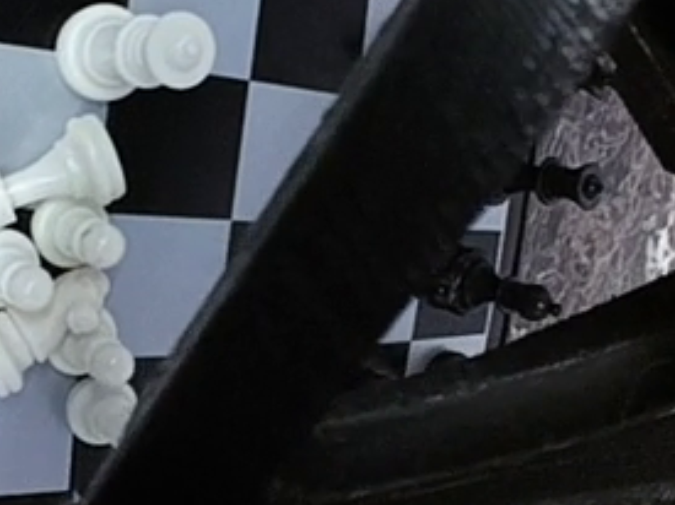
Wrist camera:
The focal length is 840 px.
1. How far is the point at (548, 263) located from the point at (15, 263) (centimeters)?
~20.0 cm
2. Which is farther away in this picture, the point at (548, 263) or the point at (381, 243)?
the point at (548, 263)
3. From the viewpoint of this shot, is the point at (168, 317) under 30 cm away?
yes
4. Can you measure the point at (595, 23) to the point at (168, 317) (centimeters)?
~15.2 cm
